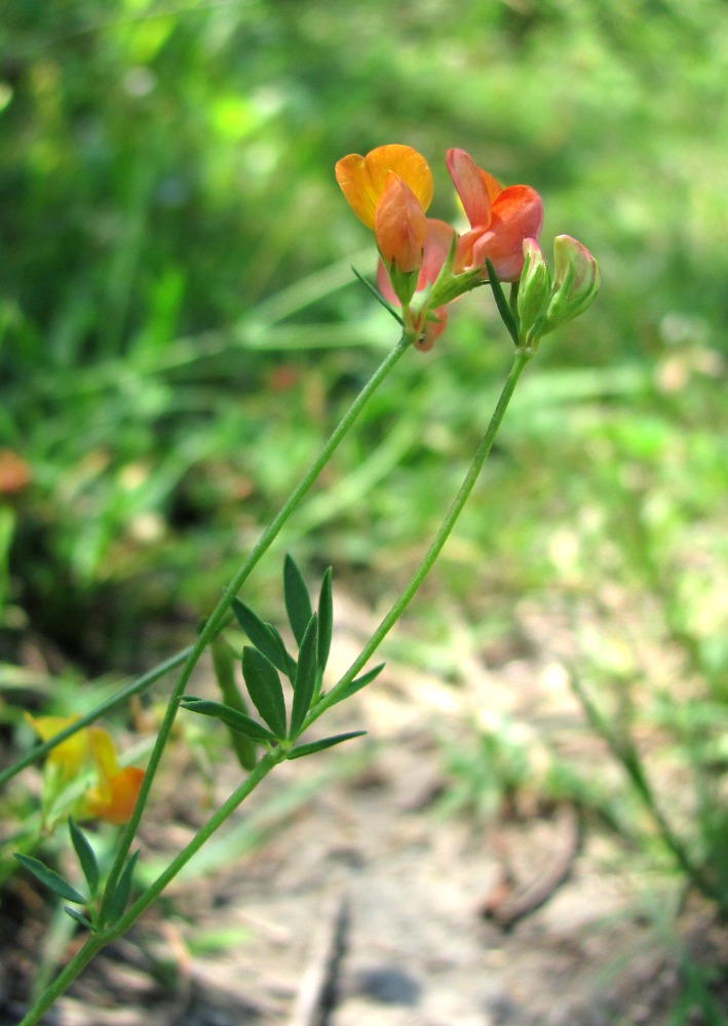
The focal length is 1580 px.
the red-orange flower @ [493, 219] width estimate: 0.4 inches
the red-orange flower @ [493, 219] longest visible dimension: 0.6 inches
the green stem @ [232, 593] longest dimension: 2.7 inches
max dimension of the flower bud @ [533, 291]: 0.4 inches
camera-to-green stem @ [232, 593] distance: 6.4 inches
